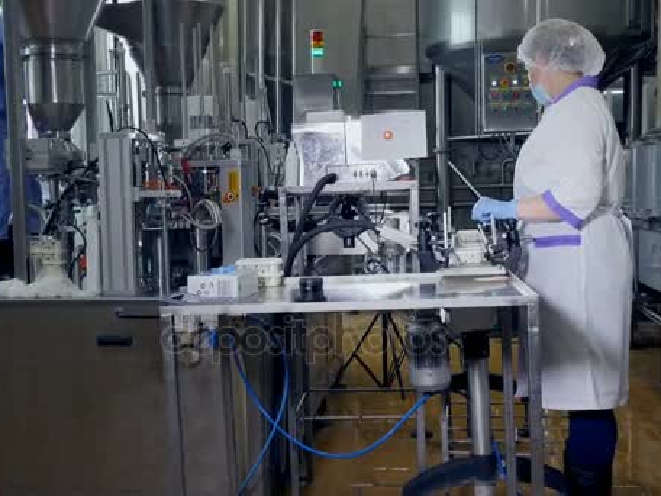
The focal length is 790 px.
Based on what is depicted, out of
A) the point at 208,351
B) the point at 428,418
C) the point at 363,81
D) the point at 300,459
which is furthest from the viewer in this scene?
the point at 363,81

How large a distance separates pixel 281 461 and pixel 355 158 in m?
1.11

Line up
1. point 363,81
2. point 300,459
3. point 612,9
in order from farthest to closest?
point 363,81 > point 612,9 > point 300,459

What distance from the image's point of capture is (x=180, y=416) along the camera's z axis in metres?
2.10

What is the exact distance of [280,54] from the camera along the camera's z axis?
539 centimetres

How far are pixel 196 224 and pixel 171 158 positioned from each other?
245 mm

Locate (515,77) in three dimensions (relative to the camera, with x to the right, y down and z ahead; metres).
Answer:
(1.12, -1.03, 4.83)

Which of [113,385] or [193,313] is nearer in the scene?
[193,313]

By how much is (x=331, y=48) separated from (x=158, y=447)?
13.9 feet

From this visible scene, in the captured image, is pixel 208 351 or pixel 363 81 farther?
pixel 363 81

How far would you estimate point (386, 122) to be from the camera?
2.48 m

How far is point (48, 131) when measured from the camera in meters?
2.63

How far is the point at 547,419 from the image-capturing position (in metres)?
2.80

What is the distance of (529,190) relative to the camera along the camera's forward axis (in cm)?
202

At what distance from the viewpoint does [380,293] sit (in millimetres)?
1738

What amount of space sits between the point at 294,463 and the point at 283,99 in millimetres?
3980

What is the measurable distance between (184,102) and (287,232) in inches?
24.9

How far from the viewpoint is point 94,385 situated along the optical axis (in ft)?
7.12

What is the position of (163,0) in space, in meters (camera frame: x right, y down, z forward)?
(-0.73, -1.07, 3.42)

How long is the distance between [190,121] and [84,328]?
1291 mm

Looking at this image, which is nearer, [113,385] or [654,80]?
[113,385]

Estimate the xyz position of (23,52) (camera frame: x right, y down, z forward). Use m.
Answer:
(-1.01, -0.64, 2.57)

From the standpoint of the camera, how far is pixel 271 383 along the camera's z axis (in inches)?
92.3
